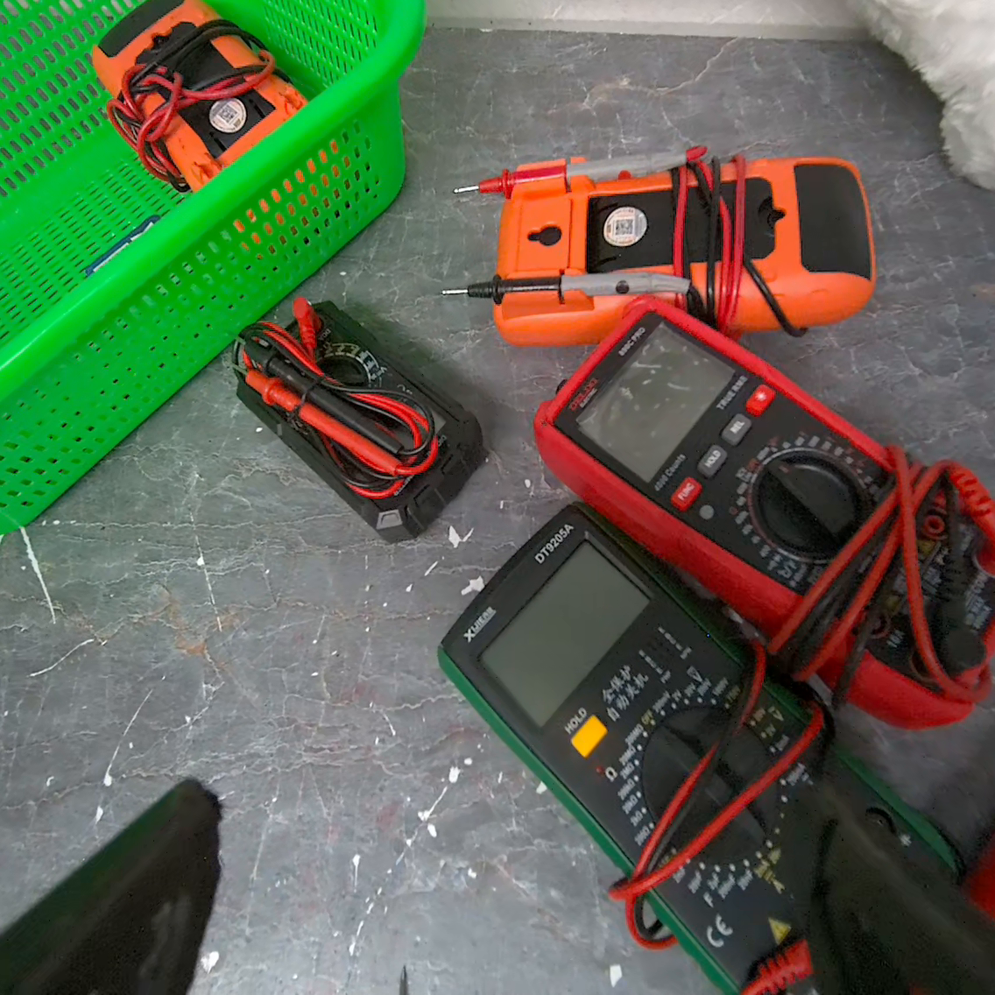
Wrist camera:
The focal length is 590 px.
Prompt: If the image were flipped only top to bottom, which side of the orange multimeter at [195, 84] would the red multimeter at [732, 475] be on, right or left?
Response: right

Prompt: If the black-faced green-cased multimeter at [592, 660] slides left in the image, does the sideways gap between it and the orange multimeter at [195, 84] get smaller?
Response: yes

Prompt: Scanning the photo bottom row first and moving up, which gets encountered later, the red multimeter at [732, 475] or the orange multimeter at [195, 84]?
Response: the orange multimeter

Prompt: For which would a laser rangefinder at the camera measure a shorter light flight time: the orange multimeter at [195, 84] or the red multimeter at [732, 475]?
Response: the red multimeter

